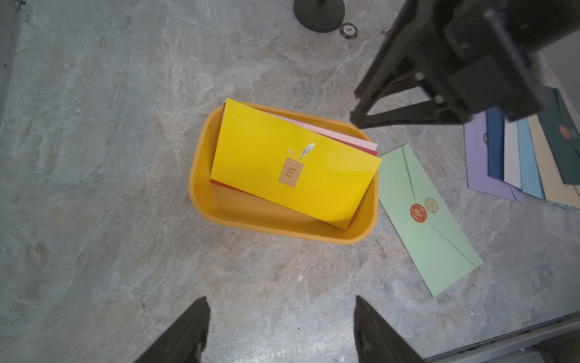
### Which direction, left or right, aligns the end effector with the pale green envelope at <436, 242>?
right

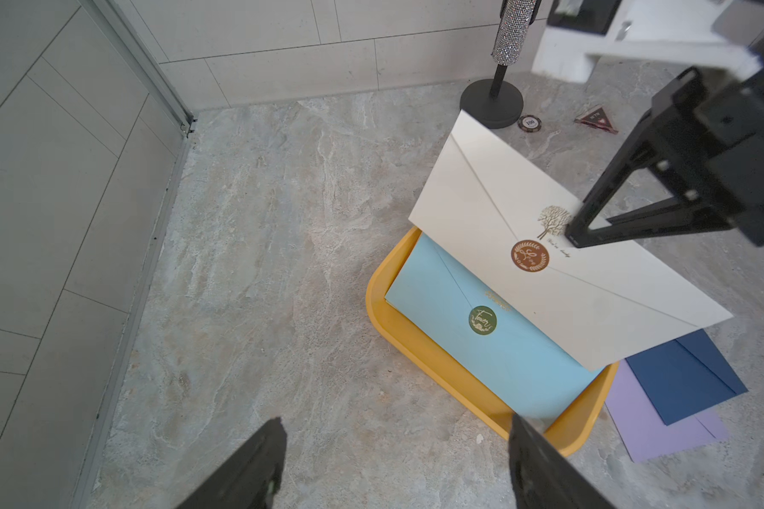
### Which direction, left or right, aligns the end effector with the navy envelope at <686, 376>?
right

